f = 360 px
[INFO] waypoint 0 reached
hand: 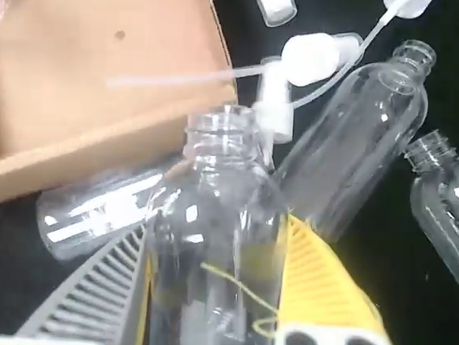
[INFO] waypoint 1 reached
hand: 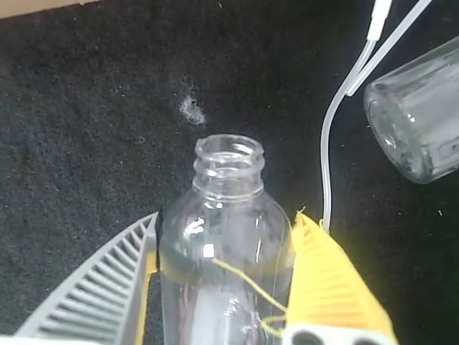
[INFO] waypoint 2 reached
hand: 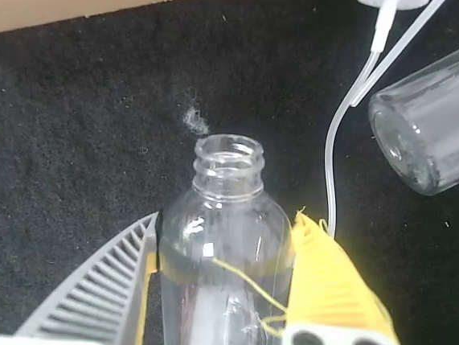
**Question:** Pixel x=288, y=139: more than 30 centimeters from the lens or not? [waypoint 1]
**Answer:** no

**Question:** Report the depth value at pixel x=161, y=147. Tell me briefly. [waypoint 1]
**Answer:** 18.8 centimeters, roughly.

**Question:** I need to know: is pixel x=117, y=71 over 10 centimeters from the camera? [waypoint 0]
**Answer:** yes

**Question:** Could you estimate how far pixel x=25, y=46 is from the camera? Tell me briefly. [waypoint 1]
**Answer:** I'd say 18.7 centimeters.

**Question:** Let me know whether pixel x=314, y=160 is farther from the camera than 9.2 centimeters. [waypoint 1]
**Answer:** yes

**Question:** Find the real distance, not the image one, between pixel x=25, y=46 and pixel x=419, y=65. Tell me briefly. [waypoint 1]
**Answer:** Around 18.4 centimeters, point to point.

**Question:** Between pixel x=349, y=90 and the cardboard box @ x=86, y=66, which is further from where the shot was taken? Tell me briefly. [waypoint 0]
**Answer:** The cardboard box @ x=86, y=66 is farther.

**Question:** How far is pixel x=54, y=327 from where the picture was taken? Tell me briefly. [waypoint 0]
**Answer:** 8.0 centimeters, roughly.

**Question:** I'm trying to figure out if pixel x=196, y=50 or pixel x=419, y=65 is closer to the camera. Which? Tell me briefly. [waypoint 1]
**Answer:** pixel x=419, y=65

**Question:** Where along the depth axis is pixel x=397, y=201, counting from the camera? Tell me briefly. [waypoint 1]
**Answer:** About 19.0 centimeters.

